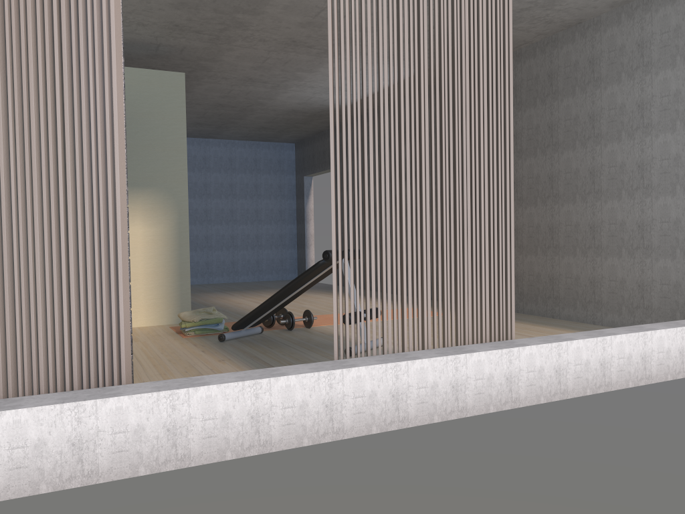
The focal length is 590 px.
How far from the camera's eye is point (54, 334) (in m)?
2.31

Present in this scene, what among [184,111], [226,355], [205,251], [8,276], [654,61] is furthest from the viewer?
[205,251]

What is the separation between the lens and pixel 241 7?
195 inches

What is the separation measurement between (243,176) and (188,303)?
5977 millimetres

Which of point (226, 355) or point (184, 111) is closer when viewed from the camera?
point (226, 355)

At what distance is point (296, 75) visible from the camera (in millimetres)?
7050

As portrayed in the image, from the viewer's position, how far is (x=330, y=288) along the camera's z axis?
32.4 ft

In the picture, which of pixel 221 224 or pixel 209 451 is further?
pixel 221 224

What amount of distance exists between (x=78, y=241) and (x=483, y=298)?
200 centimetres

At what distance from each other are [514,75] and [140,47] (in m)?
3.85

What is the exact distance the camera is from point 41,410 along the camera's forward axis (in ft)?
6.86

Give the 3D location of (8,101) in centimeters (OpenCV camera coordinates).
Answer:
(-124, -58, 221)

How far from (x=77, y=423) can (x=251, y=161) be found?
9.88 meters

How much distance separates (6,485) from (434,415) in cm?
177

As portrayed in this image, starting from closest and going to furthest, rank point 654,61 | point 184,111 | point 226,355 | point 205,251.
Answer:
1. point 226,355
2. point 654,61
3. point 184,111
4. point 205,251

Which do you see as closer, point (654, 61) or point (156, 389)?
point (156, 389)

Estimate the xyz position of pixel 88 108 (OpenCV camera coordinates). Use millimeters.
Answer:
(-1005, -589, 2348)

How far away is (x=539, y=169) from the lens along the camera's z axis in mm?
5973

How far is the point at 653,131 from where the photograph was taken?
483 cm

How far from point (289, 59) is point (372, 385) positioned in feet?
15.3

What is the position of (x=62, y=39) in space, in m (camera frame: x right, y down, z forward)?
(-1.08, -0.84, 2.28)

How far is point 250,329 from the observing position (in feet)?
16.8

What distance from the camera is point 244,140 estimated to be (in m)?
11.6
